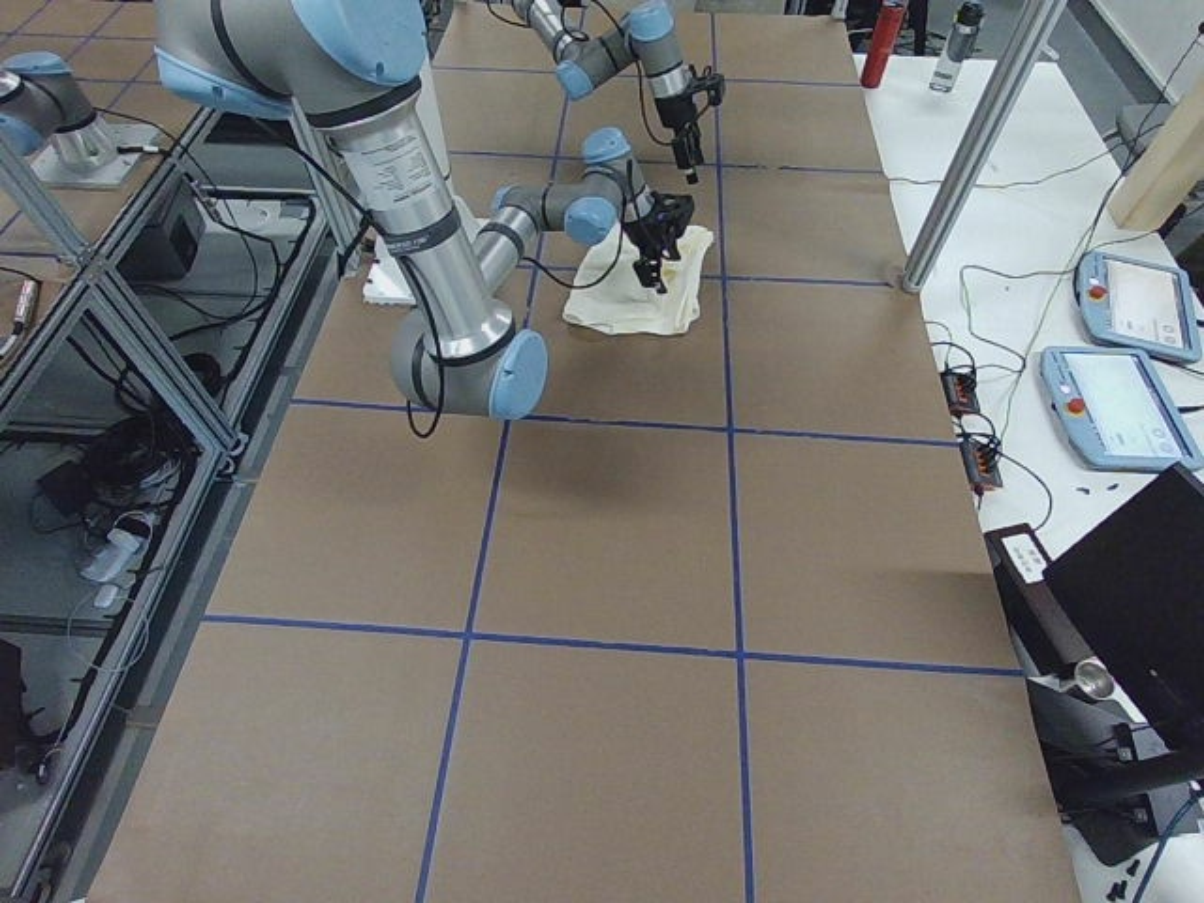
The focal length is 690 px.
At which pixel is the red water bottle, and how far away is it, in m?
(887, 32), 1.969 m
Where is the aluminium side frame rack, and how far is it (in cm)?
(140, 373), 177.7 cm
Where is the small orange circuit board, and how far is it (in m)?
(960, 388), 1.379 m
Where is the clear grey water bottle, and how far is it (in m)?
(958, 49), 1.995 m
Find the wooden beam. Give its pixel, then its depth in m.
(1169, 172), 1.589 m
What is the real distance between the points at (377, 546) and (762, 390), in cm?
73.2
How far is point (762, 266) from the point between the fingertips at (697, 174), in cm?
23.9
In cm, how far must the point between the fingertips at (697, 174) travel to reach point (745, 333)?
35.9
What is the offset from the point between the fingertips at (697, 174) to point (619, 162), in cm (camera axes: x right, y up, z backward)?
-16.8, -9.8, 30.3
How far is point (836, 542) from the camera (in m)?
1.11
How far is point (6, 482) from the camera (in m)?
2.02
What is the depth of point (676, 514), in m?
1.14
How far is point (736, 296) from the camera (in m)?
1.44
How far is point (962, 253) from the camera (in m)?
1.68
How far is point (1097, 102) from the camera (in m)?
3.46
